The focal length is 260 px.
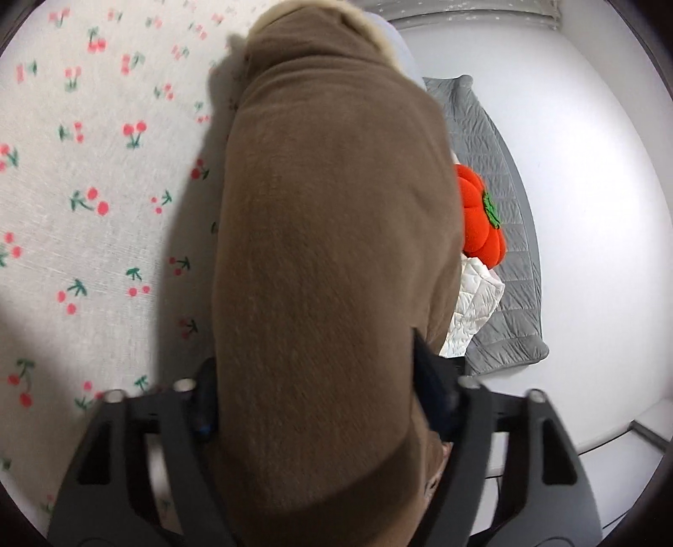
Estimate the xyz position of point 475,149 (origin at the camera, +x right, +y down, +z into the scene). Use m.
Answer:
(0.881, -0.717, 1.224)

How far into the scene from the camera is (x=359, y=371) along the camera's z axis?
0.218 feet

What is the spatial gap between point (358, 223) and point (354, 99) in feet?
0.207

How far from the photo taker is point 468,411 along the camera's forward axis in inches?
2.37

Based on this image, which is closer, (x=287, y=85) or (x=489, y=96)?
(x=287, y=85)

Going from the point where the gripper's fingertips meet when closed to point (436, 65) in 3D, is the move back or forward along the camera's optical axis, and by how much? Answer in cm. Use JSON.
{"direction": "forward", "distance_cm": 139.1}

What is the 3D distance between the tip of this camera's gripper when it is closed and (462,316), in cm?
54.0

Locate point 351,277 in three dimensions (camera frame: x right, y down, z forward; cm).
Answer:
(0.7, 0.2, 7.3)

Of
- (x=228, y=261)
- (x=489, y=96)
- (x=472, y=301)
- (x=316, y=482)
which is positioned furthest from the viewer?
(x=489, y=96)

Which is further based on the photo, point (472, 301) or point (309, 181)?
point (472, 301)

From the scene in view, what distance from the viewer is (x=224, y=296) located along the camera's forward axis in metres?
0.076

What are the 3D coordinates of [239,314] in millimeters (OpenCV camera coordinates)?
(-26, 13, 72)

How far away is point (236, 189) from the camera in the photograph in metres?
0.087

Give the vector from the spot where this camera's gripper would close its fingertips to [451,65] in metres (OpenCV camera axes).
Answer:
(1.053, -1.770, 1.350)

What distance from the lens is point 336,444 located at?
60mm

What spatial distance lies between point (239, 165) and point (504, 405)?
12.9 cm

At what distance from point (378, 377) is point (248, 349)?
37 millimetres

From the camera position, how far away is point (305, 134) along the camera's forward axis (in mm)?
89

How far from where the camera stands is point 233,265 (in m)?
0.077

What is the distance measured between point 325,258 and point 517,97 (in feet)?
7.694

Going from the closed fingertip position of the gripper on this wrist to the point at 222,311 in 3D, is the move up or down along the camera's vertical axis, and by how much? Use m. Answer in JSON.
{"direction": "up", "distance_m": 0.022}

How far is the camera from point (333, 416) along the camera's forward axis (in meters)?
0.062

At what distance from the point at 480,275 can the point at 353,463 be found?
65.0 cm

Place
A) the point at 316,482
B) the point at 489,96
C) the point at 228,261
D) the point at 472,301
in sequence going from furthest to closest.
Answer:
the point at 489,96 > the point at 472,301 > the point at 228,261 > the point at 316,482

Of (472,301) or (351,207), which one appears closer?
(351,207)

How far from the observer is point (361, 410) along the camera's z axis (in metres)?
0.063

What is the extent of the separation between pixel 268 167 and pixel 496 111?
6.908 feet
